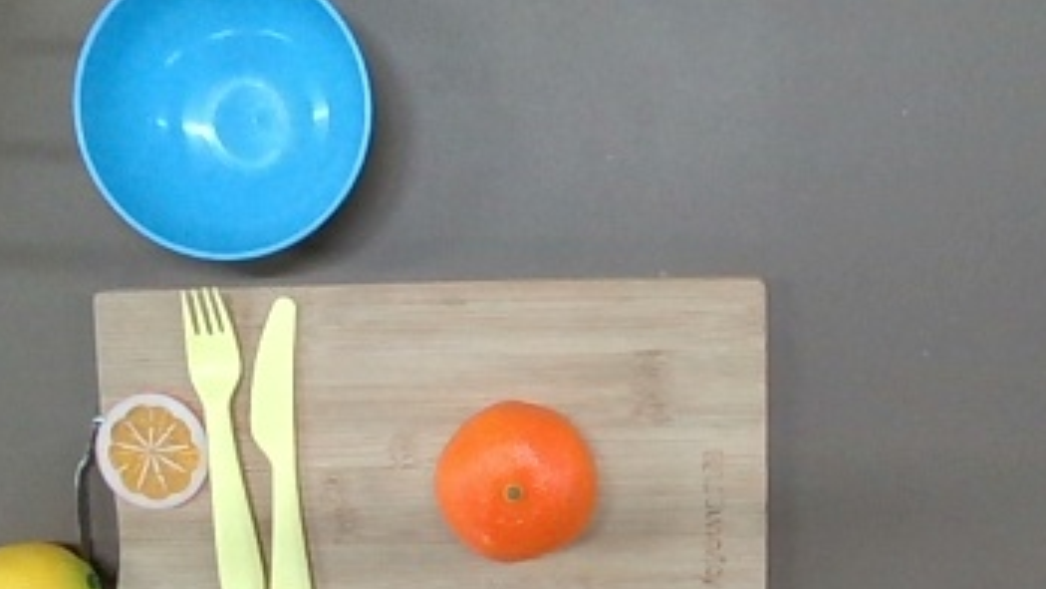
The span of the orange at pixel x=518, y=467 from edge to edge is 7.1 cm.
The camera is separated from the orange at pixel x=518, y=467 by 51.3 cm.
